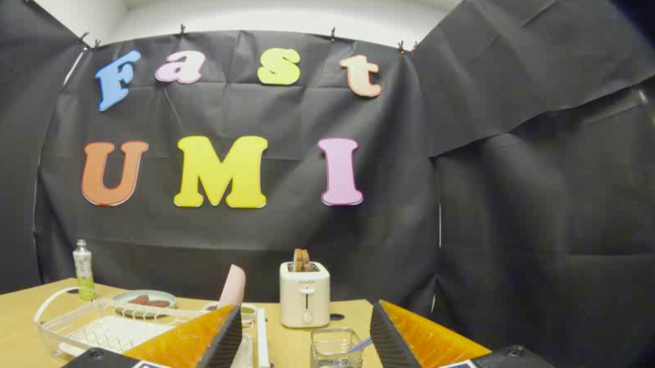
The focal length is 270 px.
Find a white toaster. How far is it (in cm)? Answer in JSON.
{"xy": [303, 285], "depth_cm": 59.9}
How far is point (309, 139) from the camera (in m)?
1.02
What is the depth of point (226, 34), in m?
1.00
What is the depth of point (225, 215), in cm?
92.8
